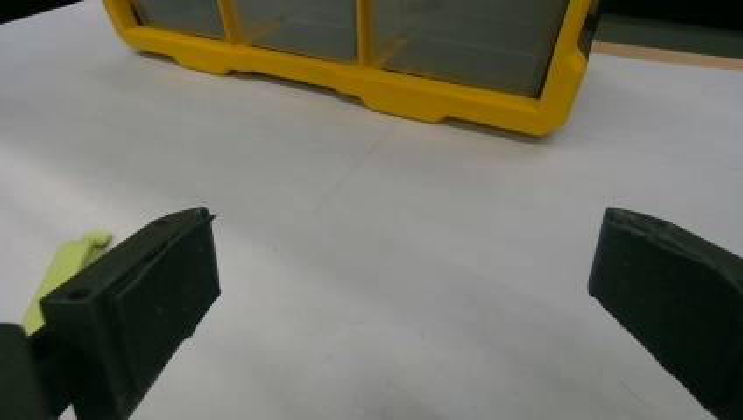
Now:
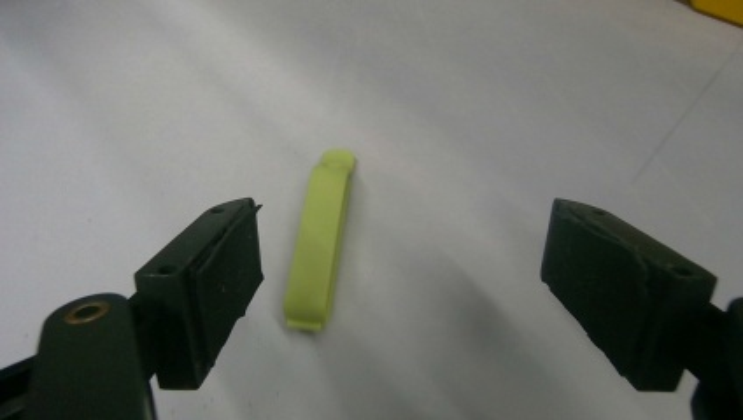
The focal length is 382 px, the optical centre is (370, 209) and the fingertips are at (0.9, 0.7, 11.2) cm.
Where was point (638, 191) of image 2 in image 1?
[317, 218]
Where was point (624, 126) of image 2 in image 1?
[314, 181]
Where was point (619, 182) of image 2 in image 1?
[306, 215]
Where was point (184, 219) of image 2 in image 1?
out of view
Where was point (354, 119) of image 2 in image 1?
[117, 209]
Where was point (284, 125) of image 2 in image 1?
[57, 222]
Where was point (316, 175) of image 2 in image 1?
[63, 249]
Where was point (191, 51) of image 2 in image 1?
out of view
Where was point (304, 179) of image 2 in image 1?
[54, 255]
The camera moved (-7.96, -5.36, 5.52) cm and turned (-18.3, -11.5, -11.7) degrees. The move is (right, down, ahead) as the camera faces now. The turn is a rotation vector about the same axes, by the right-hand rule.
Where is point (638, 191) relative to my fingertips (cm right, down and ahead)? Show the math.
In image 1: (317, 218)
Lens distortion: small
Without the rotation = (317, 218) rotated by (18.3, 11.5, 11.7) degrees = (406, 90)
Parallax in x = 406 − 638 = -232 px
Pixels from centre = 406 − 370 = 36 px
Depth = (focal length × move right − pixels from centre × move ahead) ÷ parallax = (382 × (-7.96) − 36 × 5.52) ÷ (-232) = (-3040.72 − 198.72) ÷ (-232) = -3239.44 ÷ (-232) = 14.0 cm
Right of the camera = (x − centre x) × depth ÷ focal length = (638 − 370) × 14.0 ÷ 382 = 9.8 cm
Down from the camera = (y − centre y) × depth ÷ focal length = (191 − 209) × 14.0 ÷ 382 = -0.7 cm
Offset = (right, down, depth) − fingertips = (9.8, -0.7, 14.0) − (0.9, 0.7, 11.2) = (8.9, -1.4, 2.8) cm
Would the fingertips close on that exact spot? no
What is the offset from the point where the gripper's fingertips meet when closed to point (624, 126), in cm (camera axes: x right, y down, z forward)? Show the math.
In image 1: (314, 181)
Lens distortion: small
Without the rotation = (314, 181) rotated by (18.3, 11.5, 11.7) degrees = (410, 48)
Parallax in x = 410 − 624 = -214 px
Pixels from centre = 410 − 370 = 40 px
Depth = (focal length × move right − pixels from centre × move ahead) ÷ parallax = (382 × (-7.96) − 40 × 5.52) ÷ (-214) = (-3040.72 − 220.8) ÷ (-214) = -3261.52 ÷ (-214) = 15.2 cm
Right of the camera = (x − centre x) × depth ÷ focal length = (624 − 370) × 15.2 ÷ 382 = 10.1 cm
Down from the camera = (y − centre y) × depth ÷ focal length = (126 − 209) × 15.2 ÷ 382 = -3.3 cm
Offset = (right, down, depth) − fingertips = (10.1, -3.3, 15.2) − (0.9, 0.7, 11.2) = (9.2, -4.0, 4.0) cm
Would the fingertips close on that exact spot? no
